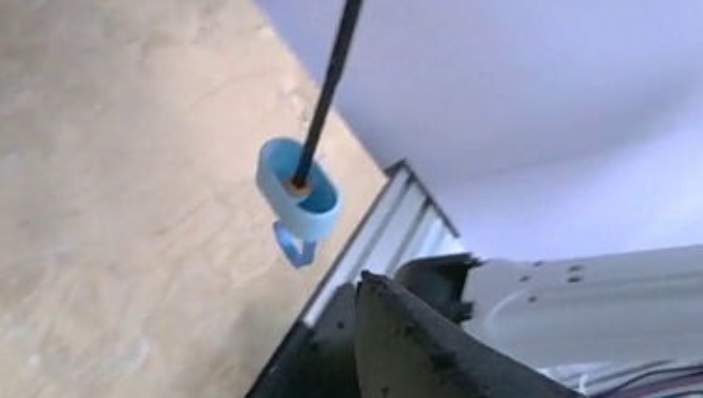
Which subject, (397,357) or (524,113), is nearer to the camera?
(397,357)

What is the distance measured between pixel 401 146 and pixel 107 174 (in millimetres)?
376

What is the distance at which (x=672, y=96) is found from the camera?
74.6 cm

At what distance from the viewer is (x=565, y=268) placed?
0.520 m

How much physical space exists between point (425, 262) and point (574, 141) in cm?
28.4

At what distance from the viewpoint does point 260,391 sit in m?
0.580

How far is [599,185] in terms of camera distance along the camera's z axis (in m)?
0.810

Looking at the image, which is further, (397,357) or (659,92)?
(659,92)

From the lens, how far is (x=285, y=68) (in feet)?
2.581

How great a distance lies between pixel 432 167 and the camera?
856mm

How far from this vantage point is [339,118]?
2.743 feet

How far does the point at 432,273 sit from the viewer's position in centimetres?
56.2

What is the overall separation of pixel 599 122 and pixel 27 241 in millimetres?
527

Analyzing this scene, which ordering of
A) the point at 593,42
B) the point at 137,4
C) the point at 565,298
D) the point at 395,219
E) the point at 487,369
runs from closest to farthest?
1. the point at 487,369
2. the point at 565,298
3. the point at 137,4
4. the point at 593,42
5. the point at 395,219

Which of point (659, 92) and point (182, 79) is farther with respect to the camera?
point (659, 92)

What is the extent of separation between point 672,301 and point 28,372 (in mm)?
362

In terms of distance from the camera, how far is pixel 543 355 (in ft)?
1.680

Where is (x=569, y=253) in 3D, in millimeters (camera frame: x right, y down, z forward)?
(211, 53, 856)

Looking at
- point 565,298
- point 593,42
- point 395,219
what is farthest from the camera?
point 395,219

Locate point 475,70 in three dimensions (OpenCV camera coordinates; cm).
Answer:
(11.4, -12.3, 78.9)

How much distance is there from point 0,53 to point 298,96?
323 mm

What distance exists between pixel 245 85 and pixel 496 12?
237 mm

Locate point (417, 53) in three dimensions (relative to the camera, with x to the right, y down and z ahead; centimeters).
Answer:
(6.1, -14.2, 79.8)
